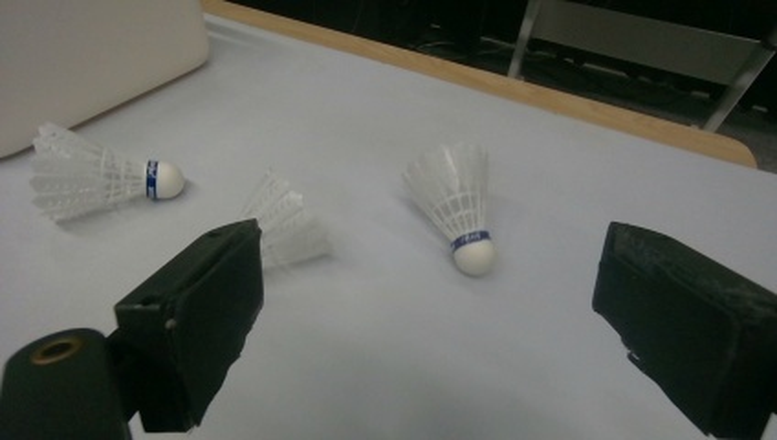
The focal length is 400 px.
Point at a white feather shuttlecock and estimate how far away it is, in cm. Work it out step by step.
Location: (295, 235)
Opposite edges: (265, 174), (300, 261)
Span in the image = sqrt((300 - 265)**2 + (261 - 174)**2) = 94 px
Physical span ~ 5.4 cm
Distance from the camera = focal length * physical span / span in the image = 400 * 5.4 / 94 = 23.0 cm
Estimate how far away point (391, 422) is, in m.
0.193
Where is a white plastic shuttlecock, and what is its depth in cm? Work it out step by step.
Location: (446, 178)
Opposite edges: (443, 145), (453, 257)
Span in the image = sqrt((453 - 443)**2 + (257 - 145)**2) = 112 px
Physical span ~ 7.1 cm
Distance from the camera = focal length * physical span / span in the image = 400 * 7.1 / 112 = 25.4 cm
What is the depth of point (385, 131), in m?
0.369
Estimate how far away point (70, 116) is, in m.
0.323
